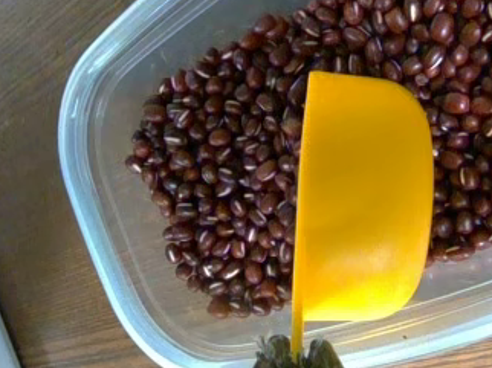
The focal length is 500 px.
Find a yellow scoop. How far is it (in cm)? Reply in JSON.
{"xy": [365, 145], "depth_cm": 10.7}
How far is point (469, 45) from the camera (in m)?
0.137
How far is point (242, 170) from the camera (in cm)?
17.1
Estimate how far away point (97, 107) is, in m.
0.166
